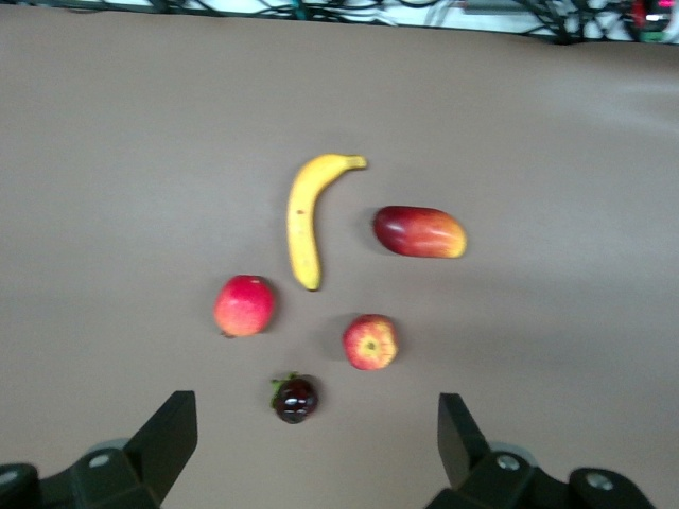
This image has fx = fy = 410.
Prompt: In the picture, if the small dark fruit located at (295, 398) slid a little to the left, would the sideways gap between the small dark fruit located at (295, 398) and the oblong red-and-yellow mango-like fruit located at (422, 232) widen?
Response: yes

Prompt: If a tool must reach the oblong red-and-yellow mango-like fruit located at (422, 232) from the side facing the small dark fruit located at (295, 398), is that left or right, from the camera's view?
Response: left

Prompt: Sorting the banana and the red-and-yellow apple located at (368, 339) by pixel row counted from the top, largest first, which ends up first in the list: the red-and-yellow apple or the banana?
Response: the red-and-yellow apple

